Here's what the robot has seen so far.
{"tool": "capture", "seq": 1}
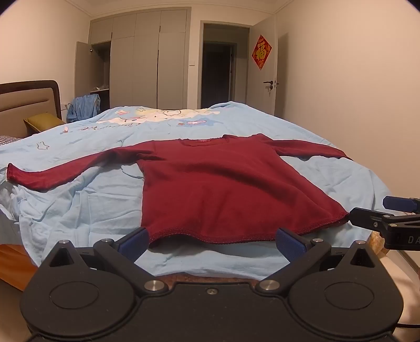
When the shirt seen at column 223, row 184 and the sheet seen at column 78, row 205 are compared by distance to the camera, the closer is the sheet.
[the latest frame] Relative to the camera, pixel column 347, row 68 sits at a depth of 133 cm.
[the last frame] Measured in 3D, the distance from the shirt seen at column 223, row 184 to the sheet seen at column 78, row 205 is 28 cm.
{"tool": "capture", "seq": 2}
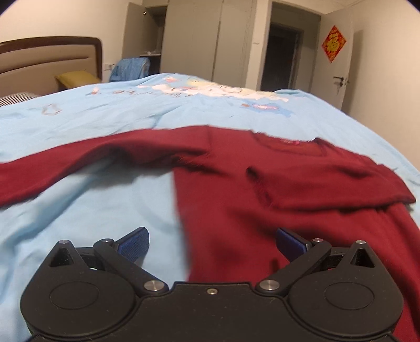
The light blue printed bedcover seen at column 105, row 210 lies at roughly 18 cm from the camera.
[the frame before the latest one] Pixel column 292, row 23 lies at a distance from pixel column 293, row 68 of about 74 cm.
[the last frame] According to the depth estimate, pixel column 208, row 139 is 36 cm from the camera.
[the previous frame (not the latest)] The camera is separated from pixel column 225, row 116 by 128 cm.
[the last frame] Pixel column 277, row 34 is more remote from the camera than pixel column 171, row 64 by 72 cm.
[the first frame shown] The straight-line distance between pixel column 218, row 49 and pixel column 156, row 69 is 221 cm.
